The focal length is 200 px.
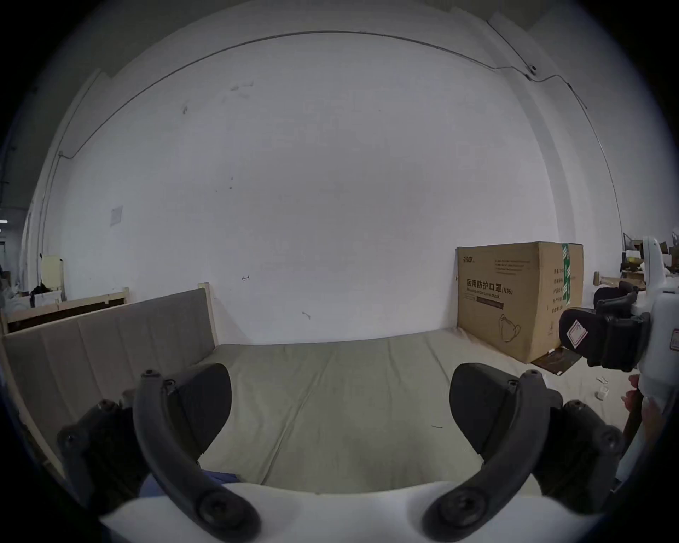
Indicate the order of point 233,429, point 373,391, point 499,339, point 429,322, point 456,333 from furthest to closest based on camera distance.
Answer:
point 429,322, point 456,333, point 499,339, point 373,391, point 233,429

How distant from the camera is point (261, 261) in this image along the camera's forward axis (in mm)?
1056

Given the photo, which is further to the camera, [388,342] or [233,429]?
[388,342]

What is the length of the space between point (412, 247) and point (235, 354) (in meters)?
1.130

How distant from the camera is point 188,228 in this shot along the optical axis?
3.353 ft

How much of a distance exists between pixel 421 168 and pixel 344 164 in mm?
464

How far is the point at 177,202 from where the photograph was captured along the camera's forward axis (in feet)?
3.303

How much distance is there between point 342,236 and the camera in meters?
1.064

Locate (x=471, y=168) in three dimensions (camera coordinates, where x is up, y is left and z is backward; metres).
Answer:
(0.715, -0.901, -1.064)

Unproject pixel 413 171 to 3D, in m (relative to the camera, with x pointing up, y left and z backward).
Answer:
(0.606, -0.443, -1.055)

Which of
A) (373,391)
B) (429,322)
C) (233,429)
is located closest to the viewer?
(233,429)

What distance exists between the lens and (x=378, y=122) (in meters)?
1.027

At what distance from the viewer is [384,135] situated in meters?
1.034

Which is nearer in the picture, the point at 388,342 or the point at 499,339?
the point at 499,339

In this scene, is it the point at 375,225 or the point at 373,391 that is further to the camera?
the point at 375,225

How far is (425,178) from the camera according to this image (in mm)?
1060

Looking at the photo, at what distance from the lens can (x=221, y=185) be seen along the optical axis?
3.334ft

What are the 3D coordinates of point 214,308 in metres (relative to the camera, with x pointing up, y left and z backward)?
(-0.221, 0.761, -1.058)

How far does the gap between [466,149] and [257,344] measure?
6.171 ft

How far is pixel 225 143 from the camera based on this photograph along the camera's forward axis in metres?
0.996

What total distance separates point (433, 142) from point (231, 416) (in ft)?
5.583

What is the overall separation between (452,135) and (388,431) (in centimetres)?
164.5

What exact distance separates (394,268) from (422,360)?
1.701 ft
